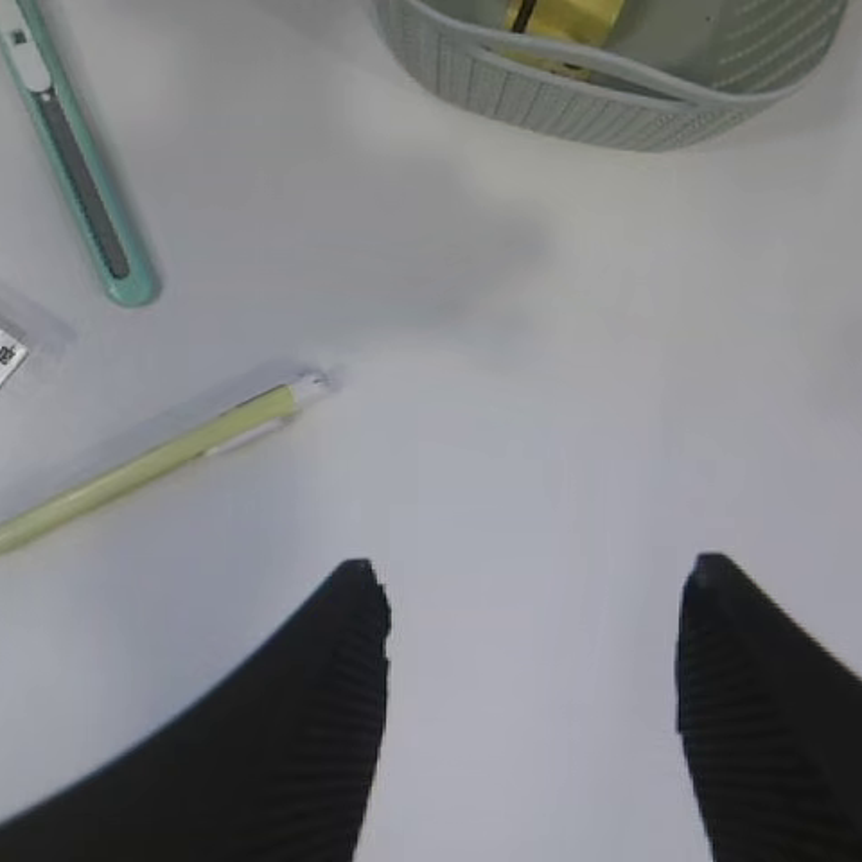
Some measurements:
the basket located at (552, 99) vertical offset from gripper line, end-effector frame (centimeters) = 4.3 up
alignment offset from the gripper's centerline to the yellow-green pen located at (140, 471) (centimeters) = 12.8 to the left, 7.3 down
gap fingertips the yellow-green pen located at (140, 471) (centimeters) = 22.3
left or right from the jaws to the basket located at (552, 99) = right
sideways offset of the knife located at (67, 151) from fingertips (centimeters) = 15.4 to the left
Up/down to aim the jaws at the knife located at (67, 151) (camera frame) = up
